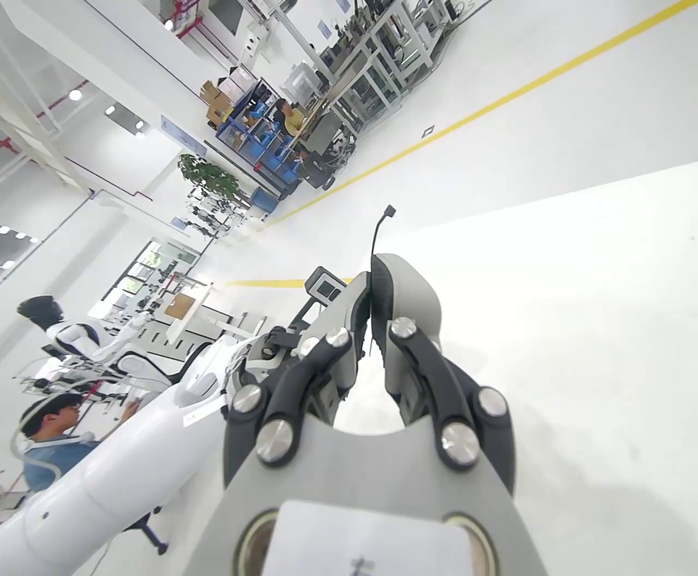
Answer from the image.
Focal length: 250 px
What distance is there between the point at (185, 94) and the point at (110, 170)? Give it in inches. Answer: I'd say 93.1 inches.
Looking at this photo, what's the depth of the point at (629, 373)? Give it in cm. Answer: Maybe 21.7 centimeters.
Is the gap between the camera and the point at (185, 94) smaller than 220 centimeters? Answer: No.
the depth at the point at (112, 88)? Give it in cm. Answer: 375.2 centimeters from the camera.
